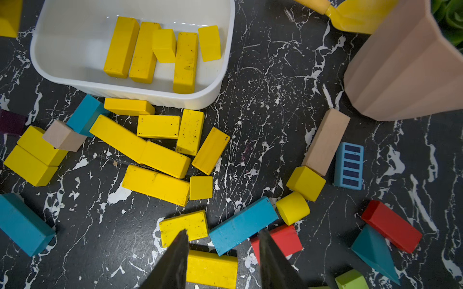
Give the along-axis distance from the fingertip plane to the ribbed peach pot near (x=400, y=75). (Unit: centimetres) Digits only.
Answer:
11.7
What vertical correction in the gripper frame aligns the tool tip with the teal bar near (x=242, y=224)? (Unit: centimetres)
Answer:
down by 9.1
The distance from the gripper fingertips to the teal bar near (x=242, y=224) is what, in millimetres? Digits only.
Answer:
126
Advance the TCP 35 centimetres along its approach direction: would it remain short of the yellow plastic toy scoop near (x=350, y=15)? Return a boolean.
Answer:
false
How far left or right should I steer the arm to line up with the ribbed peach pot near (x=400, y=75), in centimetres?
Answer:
right by 17.8
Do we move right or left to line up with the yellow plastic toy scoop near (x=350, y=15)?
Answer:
right
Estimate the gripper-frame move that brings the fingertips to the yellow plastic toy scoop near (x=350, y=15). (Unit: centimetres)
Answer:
right by 20.1, then up by 14.8, then forward by 26.2
